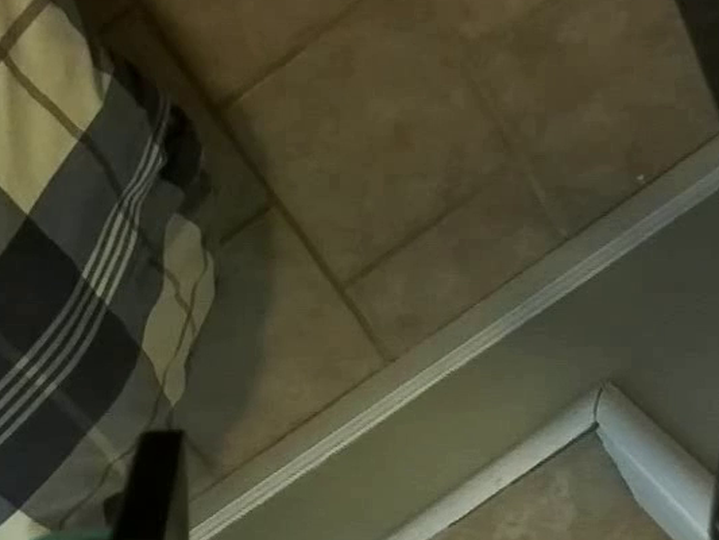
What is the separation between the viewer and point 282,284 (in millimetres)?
1447

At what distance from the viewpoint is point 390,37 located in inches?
53.93

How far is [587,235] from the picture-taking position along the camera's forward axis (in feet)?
4.97

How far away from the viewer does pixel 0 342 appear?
643 millimetres

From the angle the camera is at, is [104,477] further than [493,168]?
No

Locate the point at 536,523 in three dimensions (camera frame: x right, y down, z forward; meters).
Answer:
(0.209, 0.302, 1.181)

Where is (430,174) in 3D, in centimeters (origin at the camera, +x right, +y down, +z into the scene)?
(10.0, -13.5, 145.2)

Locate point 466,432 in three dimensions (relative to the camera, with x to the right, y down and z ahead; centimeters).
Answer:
(13.5, 21.0, 127.6)

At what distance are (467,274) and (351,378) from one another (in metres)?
0.24

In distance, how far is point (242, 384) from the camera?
1484 millimetres

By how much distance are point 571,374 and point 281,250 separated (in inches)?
17.40

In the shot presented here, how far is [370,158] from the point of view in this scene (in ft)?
4.65

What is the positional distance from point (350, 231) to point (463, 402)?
29.8 centimetres

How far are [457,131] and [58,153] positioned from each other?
82.9cm

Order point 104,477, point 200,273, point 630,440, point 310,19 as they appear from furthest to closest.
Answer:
point 310,19 > point 630,440 > point 200,273 > point 104,477

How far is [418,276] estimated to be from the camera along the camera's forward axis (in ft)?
4.92

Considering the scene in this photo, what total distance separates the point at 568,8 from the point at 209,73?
0.51 m

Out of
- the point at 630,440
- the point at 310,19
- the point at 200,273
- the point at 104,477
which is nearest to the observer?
the point at 104,477

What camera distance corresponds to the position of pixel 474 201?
1.49 m

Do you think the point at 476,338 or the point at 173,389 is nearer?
the point at 173,389

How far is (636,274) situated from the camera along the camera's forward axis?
1411mm

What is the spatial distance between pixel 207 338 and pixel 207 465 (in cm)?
21.7

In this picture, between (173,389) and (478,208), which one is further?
(478,208)
